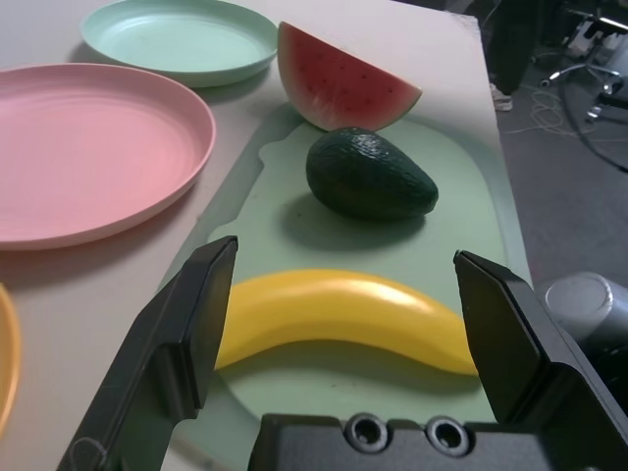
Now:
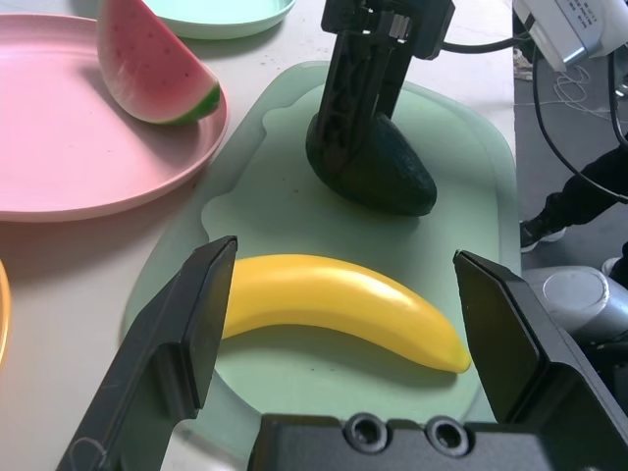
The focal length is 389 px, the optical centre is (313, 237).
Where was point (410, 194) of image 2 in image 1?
[410, 206]
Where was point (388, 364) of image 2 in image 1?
[408, 373]
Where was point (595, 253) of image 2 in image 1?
[597, 268]
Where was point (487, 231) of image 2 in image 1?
[489, 237]
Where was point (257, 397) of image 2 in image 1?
hidden
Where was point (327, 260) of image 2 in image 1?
[336, 272]
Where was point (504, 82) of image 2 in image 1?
[485, 103]
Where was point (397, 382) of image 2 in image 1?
[421, 390]
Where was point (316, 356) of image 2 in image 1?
[335, 371]
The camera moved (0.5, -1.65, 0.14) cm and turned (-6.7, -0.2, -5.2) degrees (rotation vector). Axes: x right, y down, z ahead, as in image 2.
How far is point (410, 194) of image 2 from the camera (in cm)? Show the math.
In image 1: (410, 206)
Lens distortion: small
Without the rotation = (410, 206) rotated by (6.7, 0.2, 5.2) degrees = (417, 169)
Parallax in y = 169 − 194 = -25 px
Pixels from centre = 169 − 237 = -68 px
Depth = (focal length × move down − pixels from centre × move ahead) ÷ parallax = (389 × (-1.65) − (-68) × 0.14) ÷ (-25) = (-641.85 − (-9.52)) ÷ (-25) = -632.33 ÷ (-25) = 25.3 cm
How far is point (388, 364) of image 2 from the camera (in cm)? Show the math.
In image 1: (408, 373)
Lens distortion: small
Without the rotation = (408, 373) rotated by (6.7, 0.2, 5.2) degrees = (396, 332)
Parallax in y = 332 − 364 = -32 px
Pixels from centre = 332 − 237 = 95 px
Depth = (focal length × move down − pixels from centre × move ahead) ÷ parallax = (389 × (-1.65) − 95 × 0.14) ÷ (-32) = (-641.85 − 13.3) ÷ (-32) = -655.15 ÷ (-32) = 20.5 cm
